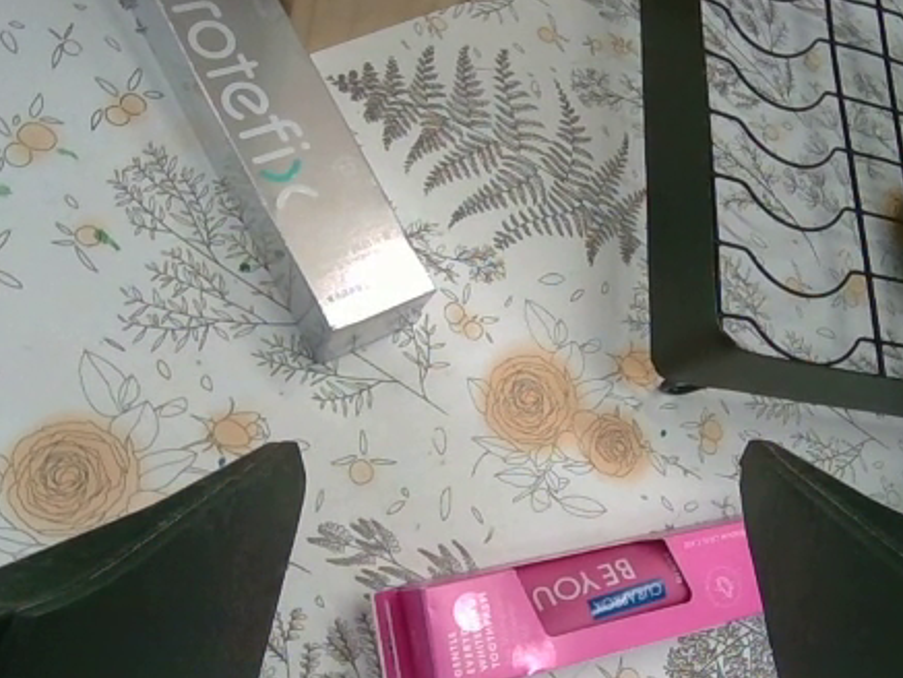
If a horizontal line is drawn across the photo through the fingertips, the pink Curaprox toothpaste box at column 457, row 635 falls below it.
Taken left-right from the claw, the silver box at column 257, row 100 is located 97 mm left.
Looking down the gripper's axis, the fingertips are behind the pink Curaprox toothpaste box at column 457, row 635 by 21 mm.
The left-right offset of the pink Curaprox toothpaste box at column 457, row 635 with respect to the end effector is 21 mm left.
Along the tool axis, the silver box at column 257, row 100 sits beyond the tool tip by 179 mm.
